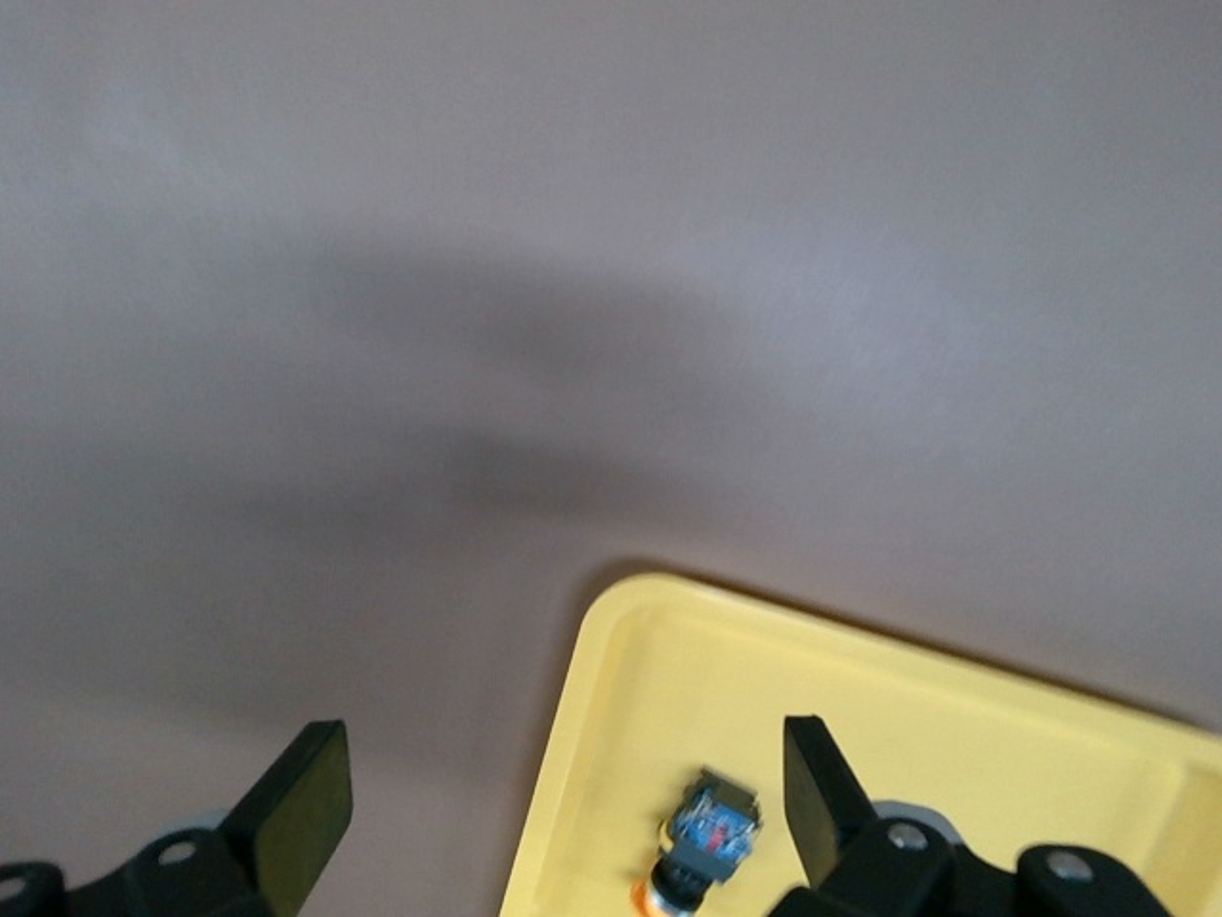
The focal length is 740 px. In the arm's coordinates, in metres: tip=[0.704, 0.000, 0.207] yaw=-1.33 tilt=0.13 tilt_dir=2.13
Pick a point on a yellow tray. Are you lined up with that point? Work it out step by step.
Yellow tray: at (690, 673)
Where the gripper would land: (640, 518)
Gap right in the picture: about 0.024 m
Gap up in the picture: about -0.081 m
Picture right, in the arm's axes = (cos(yaw), sin(yaw)) = (cos(-1.33), sin(-1.33)) = (0.238, -0.971)
Picture up, in the arm's axes = (-sin(yaw), cos(yaw)) = (0.971, 0.238)
Move = gap right * picture right + gap up * picture up = 0.024 * (0.238, -0.971) + (-0.081) * (0.971, 0.238) = (-0.073, -0.043) m
New position = tip + move = (0.704, 0.000) + (-0.073, -0.043) = (0.631, -0.043) m
Length of the move = sqrt((-0.073)^2 + (-0.043)^2) = 0.085 m
Lined up (within 0.02 m)? 0.085 >= 0.02, so no
